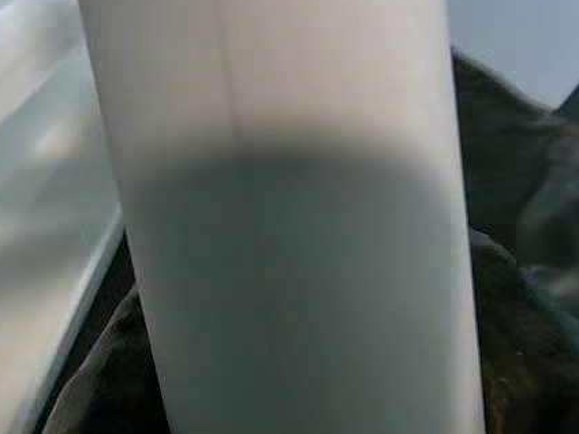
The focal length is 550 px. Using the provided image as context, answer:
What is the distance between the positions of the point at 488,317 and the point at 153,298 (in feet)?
0.122

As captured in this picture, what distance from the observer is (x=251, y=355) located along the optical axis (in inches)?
2.20

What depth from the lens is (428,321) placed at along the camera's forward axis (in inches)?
2.24

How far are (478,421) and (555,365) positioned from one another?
0.033 feet

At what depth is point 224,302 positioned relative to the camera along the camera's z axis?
5.6 centimetres

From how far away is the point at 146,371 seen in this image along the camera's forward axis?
0.061 meters

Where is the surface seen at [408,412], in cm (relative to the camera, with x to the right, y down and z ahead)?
(1.2, 1.9, 5.7)

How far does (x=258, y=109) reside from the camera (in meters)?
0.053

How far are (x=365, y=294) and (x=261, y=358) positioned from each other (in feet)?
0.040

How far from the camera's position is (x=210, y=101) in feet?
0.176

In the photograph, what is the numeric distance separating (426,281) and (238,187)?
0.021 metres

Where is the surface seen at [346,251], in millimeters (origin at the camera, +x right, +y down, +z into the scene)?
(5, 3, 55)

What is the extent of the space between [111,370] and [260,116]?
3.2cm

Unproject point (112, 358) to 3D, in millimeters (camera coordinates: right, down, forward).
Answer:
(-20, 16, 62)

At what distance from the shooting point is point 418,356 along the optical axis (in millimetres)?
57

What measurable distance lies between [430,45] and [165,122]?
2.8cm

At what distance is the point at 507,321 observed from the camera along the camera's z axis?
0.063 meters

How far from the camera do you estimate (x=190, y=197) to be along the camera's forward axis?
0.182 ft
